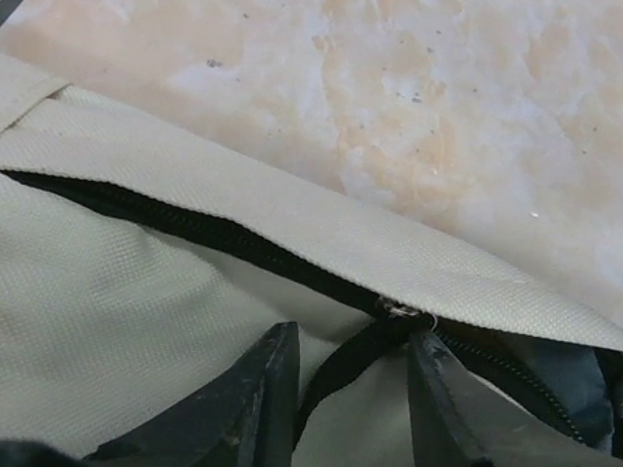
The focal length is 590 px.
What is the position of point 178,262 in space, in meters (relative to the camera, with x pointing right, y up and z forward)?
(-0.034, -0.008, 0.155)

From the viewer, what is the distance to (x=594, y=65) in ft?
0.862

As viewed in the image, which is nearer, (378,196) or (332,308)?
(332,308)

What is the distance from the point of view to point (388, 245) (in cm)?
14.0

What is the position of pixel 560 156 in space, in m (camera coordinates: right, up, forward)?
(0.107, 0.033, 0.249)

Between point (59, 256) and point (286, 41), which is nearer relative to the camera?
point (59, 256)

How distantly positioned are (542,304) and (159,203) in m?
0.096

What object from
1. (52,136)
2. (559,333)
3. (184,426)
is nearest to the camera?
(184,426)

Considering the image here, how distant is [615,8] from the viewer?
10.72 inches

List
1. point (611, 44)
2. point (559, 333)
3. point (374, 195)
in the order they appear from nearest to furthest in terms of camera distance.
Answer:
point (559, 333) → point (374, 195) → point (611, 44)

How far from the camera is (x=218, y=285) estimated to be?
0.158 meters

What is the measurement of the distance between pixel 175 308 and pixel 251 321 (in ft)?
0.065

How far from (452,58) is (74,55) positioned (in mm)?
153

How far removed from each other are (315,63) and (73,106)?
110mm

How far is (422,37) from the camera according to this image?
0.256 m

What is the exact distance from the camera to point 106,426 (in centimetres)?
14.4

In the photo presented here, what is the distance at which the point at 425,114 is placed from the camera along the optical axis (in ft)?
0.808

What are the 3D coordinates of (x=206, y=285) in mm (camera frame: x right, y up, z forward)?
(-27, -14, 157)

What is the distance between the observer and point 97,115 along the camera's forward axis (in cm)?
16.5

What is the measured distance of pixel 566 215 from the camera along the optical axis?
24.2 cm

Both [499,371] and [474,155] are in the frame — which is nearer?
[499,371]

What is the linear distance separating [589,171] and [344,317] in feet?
0.497

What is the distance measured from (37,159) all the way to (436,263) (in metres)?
0.099
